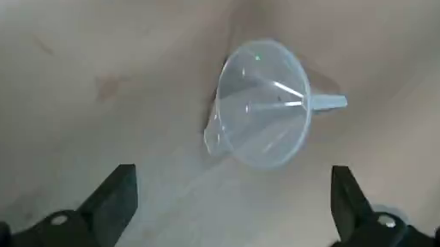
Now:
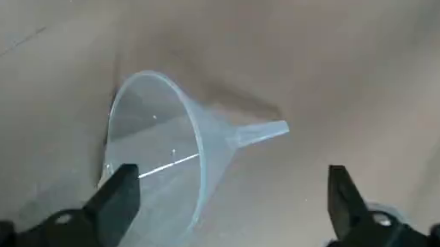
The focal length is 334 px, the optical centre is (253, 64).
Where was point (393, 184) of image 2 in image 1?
[426, 169]
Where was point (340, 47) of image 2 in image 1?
[390, 39]
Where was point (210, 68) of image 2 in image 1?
[292, 46]
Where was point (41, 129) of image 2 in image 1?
[174, 81]
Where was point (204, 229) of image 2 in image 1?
[272, 183]
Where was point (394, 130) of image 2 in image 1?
[429, 118]
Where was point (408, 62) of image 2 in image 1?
out of view
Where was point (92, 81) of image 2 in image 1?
[211, 48]
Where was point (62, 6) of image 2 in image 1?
out of view
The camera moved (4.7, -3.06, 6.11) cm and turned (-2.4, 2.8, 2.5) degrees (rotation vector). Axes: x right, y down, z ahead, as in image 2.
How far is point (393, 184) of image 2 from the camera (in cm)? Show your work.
Same point in image 1: (426, 169)
Lens distortion: small
Without the rotation = (426, 169) rotated by (2.4, -2.8, -2.5) degrees = (408, 145)
Parallax in y = 145 - 184 = -39 px
Pixels from centre = 145 - 64 = 81 px
Depth = (focal length * move down - pixels from centre * move ahead) / parallax = (334 * (-3.06) - 81 * 6.11) / (-39) = (-1022.04 - 494.91) / (-39) = -1516.95 / (-39) = 38.9 cm
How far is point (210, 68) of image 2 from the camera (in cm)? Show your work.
Same point in image 1: (292, 46)
Lens distortion: small
Without the rotation = (292, 46) rotated by (2.4, -2.8, -2.5) degrees = (275, 31)
Parallax in x = 275 - 210 = 65 px
Pixels from centre = 275 - 253 = 22 px
Depth = (focal length * move right - pixels from centre * move ahead) / parallax = (334 * 4.7 - 22 * 6.11) / 65 = (1569.8 - 134.42) / 65 = 1435.38 / 65 = 22.1 cm
